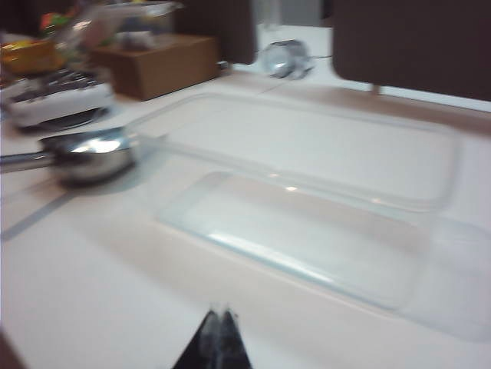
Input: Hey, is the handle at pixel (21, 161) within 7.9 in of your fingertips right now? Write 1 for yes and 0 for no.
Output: 0
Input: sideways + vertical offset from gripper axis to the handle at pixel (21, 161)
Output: 9.5 in left and 3.7 in down
